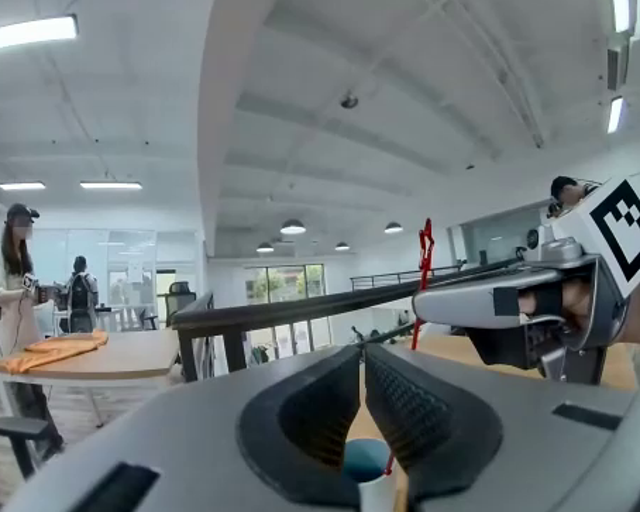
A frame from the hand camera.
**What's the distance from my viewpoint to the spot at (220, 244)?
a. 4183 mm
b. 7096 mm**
b

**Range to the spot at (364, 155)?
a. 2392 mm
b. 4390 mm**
b

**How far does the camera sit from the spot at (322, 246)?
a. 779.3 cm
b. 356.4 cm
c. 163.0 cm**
a

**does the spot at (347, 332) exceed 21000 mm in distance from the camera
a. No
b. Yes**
a

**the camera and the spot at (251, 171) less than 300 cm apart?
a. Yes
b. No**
b

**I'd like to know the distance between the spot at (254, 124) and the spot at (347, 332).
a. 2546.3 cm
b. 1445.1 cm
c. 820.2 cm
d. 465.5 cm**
c

